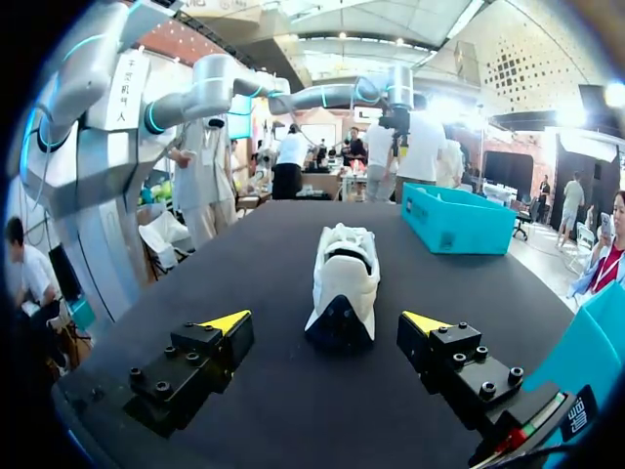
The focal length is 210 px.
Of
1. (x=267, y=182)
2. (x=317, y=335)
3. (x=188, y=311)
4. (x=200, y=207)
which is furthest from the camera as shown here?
(x=267, y=182)

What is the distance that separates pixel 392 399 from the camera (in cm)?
16.6

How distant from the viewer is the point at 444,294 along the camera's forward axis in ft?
1.10

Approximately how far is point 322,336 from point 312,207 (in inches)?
28.95

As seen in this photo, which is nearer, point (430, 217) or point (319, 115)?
point (430, 217)

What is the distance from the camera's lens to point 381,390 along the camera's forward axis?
179mm

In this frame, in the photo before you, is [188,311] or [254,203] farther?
[254,203]

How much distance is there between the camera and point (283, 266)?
437 millimetres

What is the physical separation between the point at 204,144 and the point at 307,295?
1.13 metres

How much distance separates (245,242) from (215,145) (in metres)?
0.89

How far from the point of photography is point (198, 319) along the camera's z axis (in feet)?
0.87

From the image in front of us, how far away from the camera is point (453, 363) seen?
53 millimetres

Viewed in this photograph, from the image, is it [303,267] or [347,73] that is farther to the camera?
[347,73]

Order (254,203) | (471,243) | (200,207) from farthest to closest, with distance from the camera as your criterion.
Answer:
(254,203) → (200,207) → (471,243)

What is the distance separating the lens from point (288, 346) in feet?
0.79

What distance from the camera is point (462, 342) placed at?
2.39 inches

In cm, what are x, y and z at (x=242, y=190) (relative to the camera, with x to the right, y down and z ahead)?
(-137.7, -82.5, 310.7)

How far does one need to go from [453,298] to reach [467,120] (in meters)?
6.47

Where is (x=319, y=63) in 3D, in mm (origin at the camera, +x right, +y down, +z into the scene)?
(-190, -4901, 4153)

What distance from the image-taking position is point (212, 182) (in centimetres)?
108.4

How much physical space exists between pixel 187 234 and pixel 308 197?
1.68 metres

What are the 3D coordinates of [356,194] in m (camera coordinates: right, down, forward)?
(0.460, -0.691, 3.055)

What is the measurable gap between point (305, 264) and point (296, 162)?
240.4 centimetres
